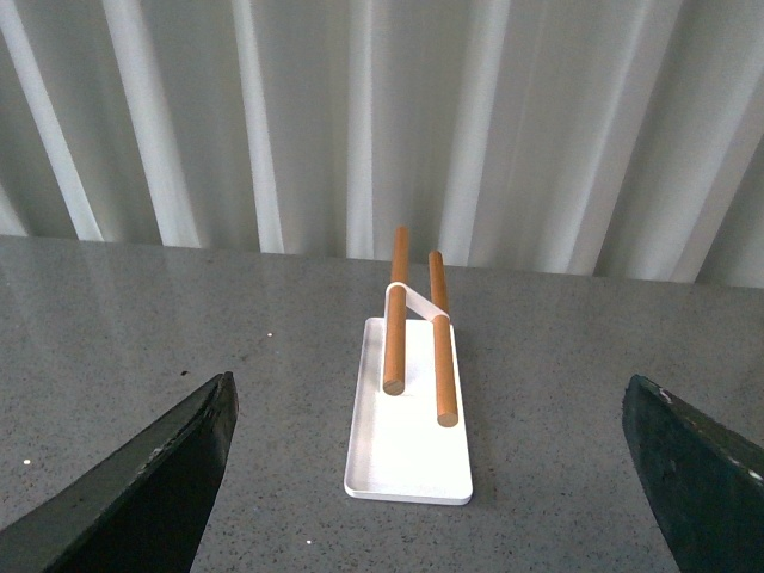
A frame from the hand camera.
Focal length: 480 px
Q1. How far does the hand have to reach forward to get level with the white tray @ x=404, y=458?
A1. 0.212 metres

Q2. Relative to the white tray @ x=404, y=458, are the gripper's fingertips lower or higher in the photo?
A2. higher

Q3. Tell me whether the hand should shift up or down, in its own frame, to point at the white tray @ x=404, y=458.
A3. down

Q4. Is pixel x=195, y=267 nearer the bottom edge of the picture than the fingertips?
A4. no

